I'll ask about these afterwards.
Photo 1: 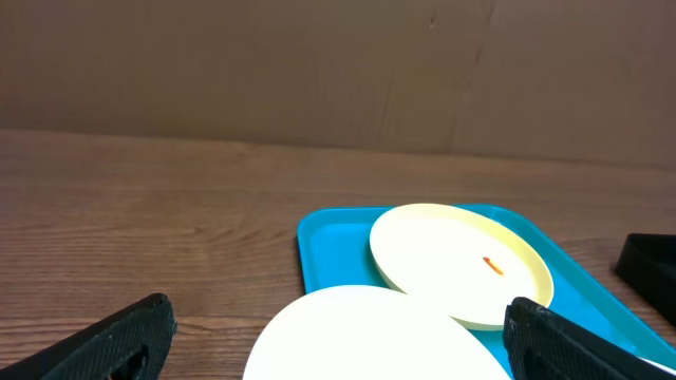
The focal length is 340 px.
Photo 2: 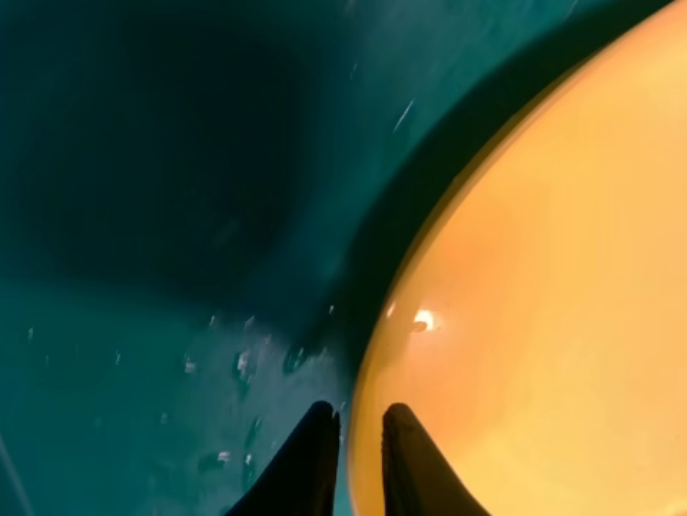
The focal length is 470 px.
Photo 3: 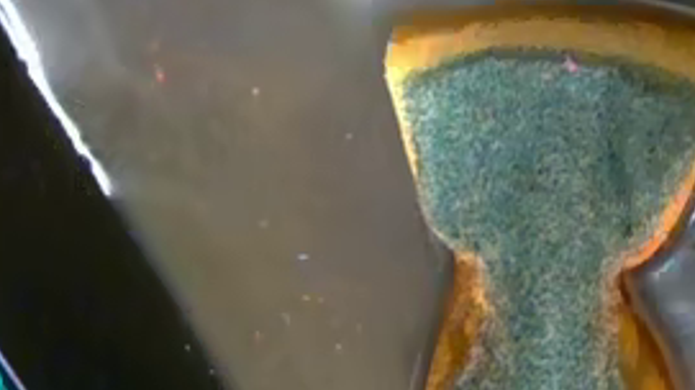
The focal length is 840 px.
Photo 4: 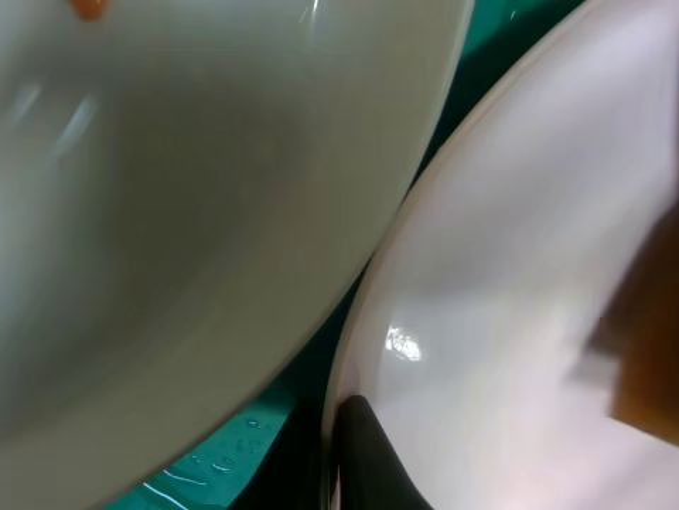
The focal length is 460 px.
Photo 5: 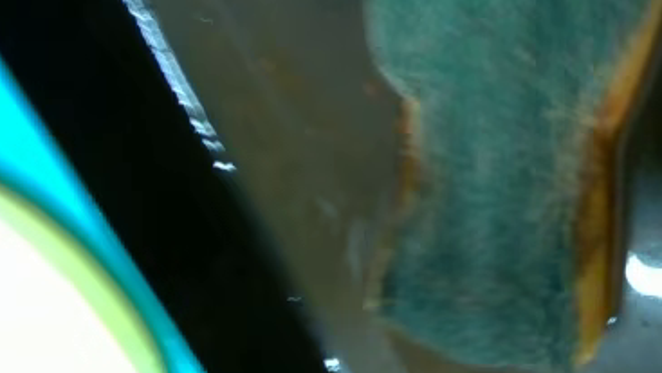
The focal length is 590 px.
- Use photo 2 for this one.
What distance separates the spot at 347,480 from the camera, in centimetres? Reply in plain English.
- The spot at 347,480 sits about 11.5cm away.
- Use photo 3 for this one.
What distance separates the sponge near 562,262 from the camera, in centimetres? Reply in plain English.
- I'd say 12.5cm.
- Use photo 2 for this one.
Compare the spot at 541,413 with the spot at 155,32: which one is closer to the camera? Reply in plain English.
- The spot at 155,32 sits closer.
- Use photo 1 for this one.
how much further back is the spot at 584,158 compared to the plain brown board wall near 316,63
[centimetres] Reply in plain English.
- Just about 16.0cm.
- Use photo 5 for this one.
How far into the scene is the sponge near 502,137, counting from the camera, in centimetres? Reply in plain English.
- 9.6cm, roughly.
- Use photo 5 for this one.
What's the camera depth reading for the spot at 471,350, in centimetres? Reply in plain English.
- It's roughly 12.0cm from the lens.
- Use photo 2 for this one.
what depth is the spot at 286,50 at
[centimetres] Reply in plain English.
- 8.0cm, roughly.
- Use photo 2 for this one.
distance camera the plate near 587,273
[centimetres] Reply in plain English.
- I'd say 10.3cm.
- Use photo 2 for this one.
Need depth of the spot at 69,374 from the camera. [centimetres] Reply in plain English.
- The camera is 10.2cm from the spot at 69,374.
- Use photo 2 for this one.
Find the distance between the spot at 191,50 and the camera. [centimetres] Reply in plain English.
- The depth is 7.8cm.
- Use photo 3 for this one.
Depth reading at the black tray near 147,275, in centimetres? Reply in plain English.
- Looks like 18.5cm.
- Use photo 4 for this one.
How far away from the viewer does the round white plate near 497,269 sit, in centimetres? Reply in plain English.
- Estimated at 9.5cm.
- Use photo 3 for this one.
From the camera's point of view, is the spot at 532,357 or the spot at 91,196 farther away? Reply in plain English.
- The spot at 91,196 is more distant.
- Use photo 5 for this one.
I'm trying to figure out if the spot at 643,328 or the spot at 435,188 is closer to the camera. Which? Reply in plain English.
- The spot at 435,188 sits closer.
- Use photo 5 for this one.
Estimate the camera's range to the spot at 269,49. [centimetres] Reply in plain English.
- Somewhere near 14.5cm.
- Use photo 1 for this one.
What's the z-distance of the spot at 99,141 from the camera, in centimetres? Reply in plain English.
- I'd say 53.0cm.
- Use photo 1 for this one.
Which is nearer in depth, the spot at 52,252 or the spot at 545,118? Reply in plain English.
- Closer: the spot at 52,252
